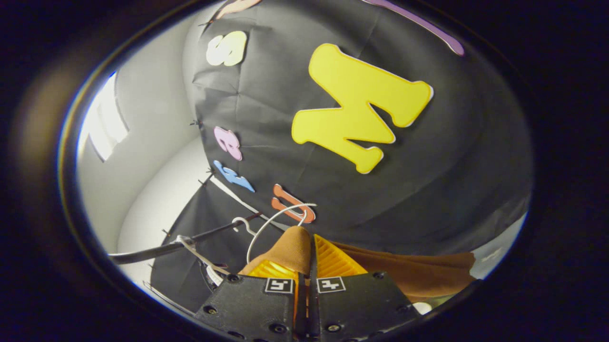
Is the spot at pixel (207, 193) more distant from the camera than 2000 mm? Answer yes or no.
No.
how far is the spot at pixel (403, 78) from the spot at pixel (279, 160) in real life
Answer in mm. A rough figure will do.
527 mm.
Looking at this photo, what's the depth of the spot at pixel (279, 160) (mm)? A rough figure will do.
604 mm.
